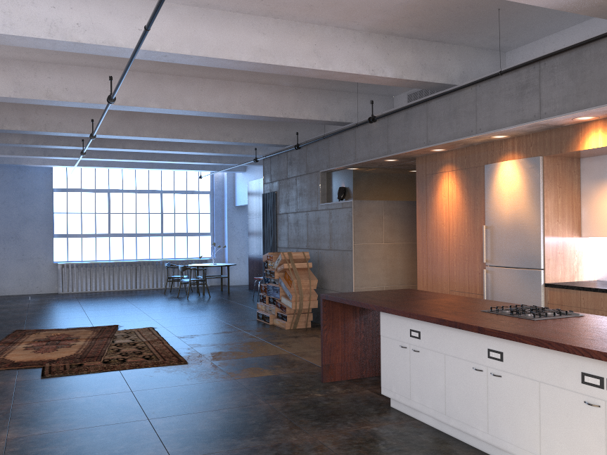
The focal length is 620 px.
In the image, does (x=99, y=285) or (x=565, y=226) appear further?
(x=99, y=285)

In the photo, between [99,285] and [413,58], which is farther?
[99,285]

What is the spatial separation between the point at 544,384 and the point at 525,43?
521cm

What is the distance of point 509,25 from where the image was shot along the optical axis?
23.0ft

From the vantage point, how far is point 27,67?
337 inches

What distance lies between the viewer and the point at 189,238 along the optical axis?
1976 cm

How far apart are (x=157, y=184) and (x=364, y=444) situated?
15775 mm

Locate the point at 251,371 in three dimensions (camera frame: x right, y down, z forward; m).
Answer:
(-0.61, 1.70, 7.37)

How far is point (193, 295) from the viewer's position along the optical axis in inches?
665

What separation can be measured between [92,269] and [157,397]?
12.9 m

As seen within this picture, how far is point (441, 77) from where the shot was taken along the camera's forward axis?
7.66 m

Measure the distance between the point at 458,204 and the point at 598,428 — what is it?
4879 millimetres

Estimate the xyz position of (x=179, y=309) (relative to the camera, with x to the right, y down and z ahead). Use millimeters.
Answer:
(-2681, 1780, 13633)

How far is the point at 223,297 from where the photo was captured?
630 inches

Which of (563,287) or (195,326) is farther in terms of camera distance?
(195,326)

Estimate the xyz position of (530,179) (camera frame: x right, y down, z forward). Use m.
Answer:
(2.53, -0.53, 6.80)

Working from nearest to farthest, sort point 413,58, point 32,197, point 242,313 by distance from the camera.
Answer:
point 413,58
point 242,313
point 32,197

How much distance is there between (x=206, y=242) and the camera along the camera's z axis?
20.0 m

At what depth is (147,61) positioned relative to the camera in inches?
337

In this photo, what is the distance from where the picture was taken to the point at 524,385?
402 centimetres

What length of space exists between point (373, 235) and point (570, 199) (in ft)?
12.2

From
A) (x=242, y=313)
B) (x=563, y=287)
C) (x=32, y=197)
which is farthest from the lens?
(x=32, y=197)

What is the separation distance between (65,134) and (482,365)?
9.49m
